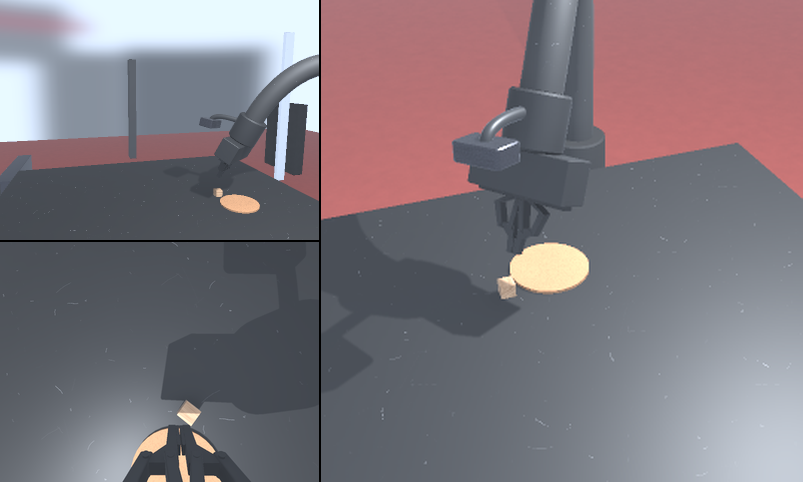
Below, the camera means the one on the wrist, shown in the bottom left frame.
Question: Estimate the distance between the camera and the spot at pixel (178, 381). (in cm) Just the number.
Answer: 19.6

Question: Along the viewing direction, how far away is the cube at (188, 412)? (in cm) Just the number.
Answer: 17.2

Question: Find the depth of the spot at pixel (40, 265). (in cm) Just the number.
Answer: 24.5

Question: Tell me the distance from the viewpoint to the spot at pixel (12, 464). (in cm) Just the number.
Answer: 20.3

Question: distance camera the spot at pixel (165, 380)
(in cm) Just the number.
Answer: 19.8

